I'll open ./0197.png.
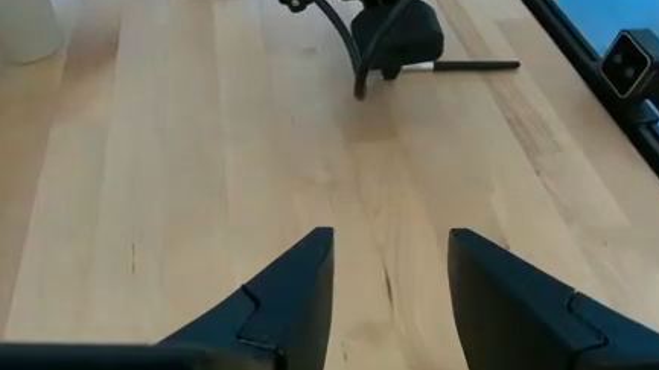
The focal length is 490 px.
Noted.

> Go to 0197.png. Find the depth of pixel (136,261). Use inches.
Roughly 13.3 inches.
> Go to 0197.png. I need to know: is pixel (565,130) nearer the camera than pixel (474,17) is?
Yes.
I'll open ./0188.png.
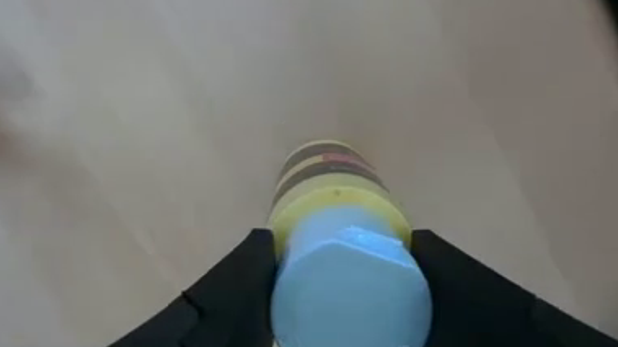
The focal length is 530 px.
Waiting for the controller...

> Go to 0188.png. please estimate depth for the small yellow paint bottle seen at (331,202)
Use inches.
Roughly 4.2 inches.
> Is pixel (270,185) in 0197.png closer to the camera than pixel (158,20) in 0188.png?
No.
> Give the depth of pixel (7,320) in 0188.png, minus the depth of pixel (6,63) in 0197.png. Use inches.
-9.6 inches.
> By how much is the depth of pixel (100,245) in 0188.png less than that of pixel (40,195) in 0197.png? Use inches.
6.4 inches.
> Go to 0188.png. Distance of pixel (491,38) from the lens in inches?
Roughly 7.2 inches.
